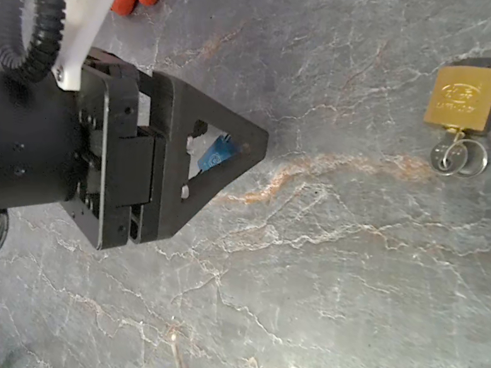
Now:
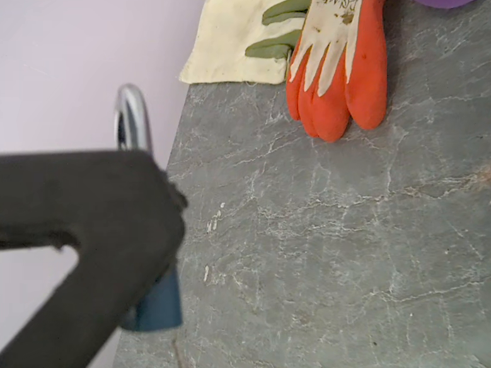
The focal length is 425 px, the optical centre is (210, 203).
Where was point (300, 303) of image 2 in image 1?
hidden
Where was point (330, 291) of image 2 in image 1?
hidden
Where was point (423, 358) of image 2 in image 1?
hidden
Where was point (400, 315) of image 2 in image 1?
hidden
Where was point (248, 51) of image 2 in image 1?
out of view
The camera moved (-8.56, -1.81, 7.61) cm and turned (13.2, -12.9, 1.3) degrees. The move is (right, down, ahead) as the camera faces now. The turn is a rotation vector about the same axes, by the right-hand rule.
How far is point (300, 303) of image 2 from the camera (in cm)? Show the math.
In image 1: hidden, so can't triangulate
Estimated depth ~ 32.4 cm
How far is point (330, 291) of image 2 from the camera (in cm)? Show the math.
In image 1: hidden, so can't triangulate
Estimated depth ~ 30.3 cm
